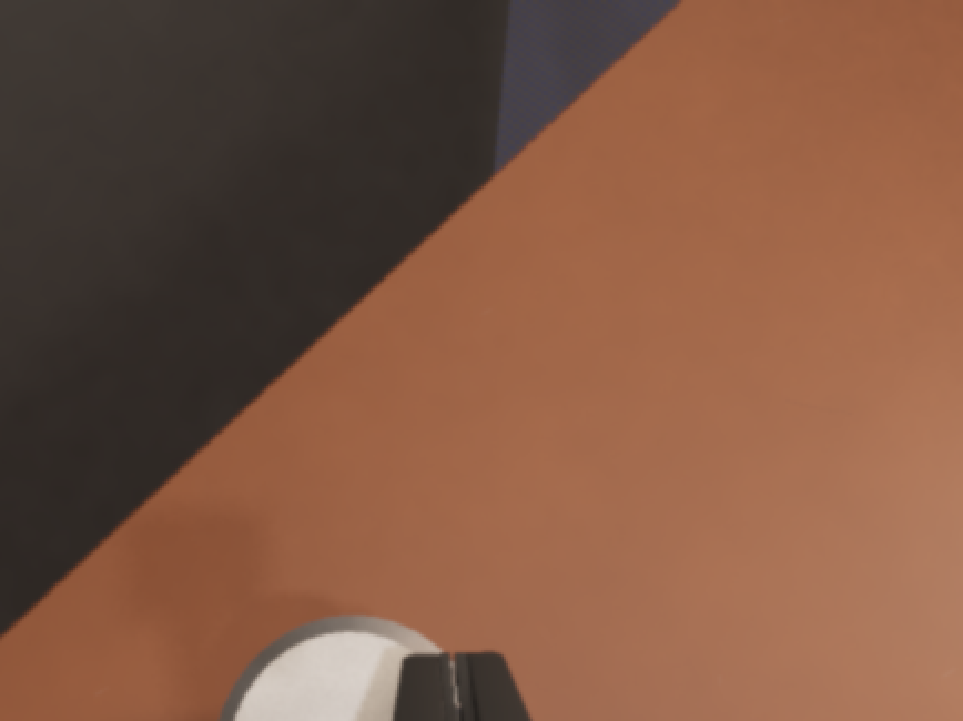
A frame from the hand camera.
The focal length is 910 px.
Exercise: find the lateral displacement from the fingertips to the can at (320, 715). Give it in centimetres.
Left by 2.4cm.

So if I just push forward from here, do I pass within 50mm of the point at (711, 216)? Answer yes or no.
No.

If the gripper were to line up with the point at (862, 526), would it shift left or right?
Right.

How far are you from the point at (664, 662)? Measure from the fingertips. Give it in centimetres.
Roughly 16.6cm.

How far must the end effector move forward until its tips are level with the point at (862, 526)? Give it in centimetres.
Roughly 13.2cm.

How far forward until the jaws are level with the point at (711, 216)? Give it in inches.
Roughly 9.2in.

